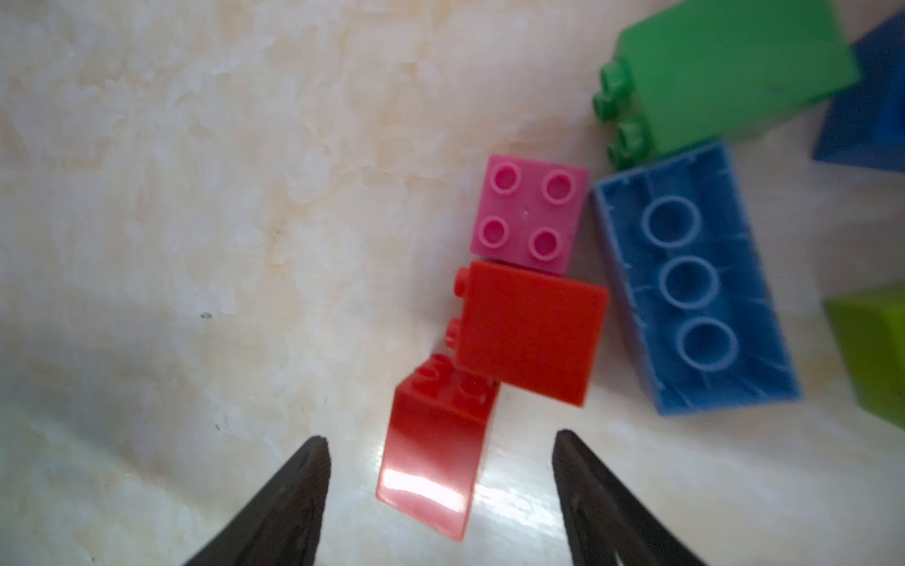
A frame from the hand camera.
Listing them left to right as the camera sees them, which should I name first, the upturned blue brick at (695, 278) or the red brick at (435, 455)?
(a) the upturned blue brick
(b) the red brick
b
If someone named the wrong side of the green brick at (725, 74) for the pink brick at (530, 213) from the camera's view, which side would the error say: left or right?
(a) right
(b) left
a
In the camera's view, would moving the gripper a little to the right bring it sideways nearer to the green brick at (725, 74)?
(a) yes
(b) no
a
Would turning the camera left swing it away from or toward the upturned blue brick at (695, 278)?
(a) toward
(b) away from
b
